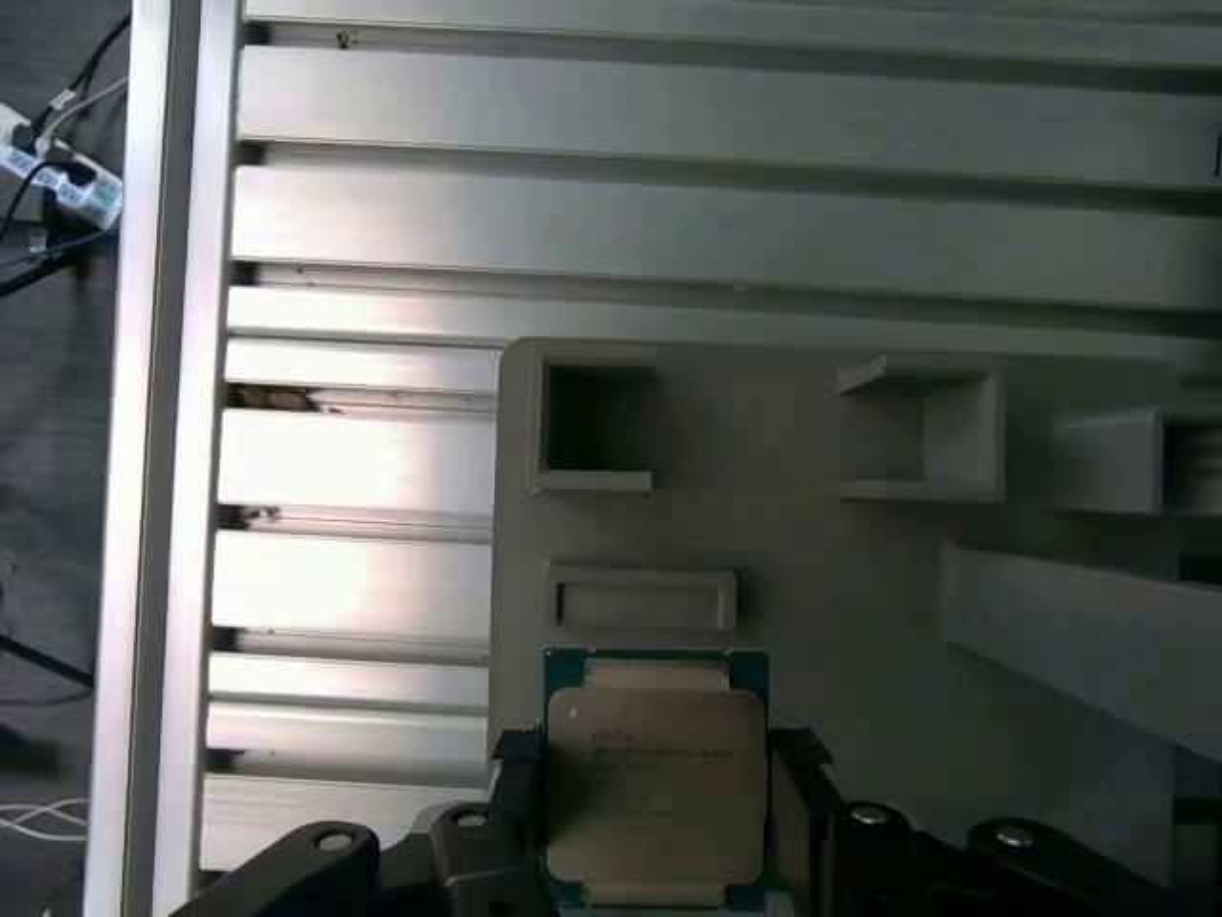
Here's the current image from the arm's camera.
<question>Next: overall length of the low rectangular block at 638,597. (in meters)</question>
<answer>My estimate is 0.056 m.</answer>
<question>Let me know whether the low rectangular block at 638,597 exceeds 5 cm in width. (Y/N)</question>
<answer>N</answer>
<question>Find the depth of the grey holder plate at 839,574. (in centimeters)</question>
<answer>Roughly 23.7 cm from the viewpoint.</answer>
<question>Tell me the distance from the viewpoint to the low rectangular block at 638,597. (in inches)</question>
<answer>Estimated at 8.9 in.</answer>
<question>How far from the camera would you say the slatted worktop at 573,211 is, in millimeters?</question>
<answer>It's 244 mm away.</answer>
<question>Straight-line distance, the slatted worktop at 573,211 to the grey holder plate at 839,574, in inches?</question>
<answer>Estimated: 5.6 in.</answer>
